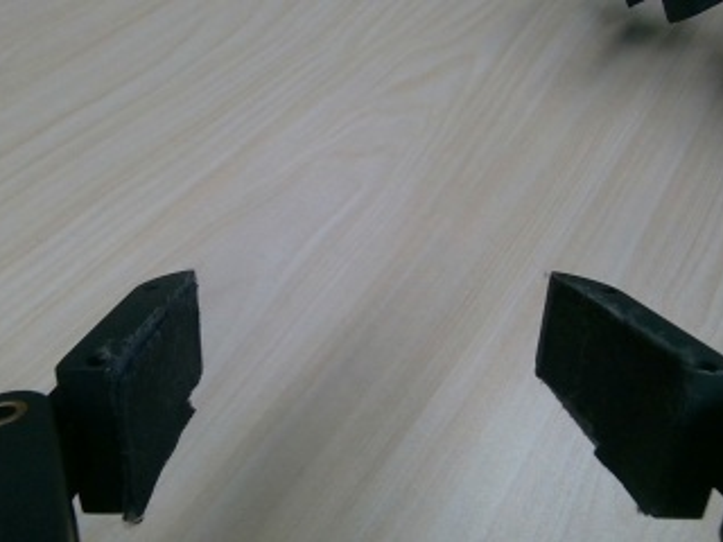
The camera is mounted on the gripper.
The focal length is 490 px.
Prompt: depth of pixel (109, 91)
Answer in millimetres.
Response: Pixel (109, 91) sits about 249 millimetres away.

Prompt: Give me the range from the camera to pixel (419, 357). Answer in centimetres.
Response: The camera is 20.4 centimetres from pixel (419, 357).

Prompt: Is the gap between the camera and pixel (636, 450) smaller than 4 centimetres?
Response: nope

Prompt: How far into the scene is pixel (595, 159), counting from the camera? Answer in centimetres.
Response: It's roughly 27.3 centimetres from the lens.

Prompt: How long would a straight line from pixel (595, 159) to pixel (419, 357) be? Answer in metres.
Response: Approximately 0.156 metres.

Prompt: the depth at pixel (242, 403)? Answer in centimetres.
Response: The depth is 18.4 centimetres.

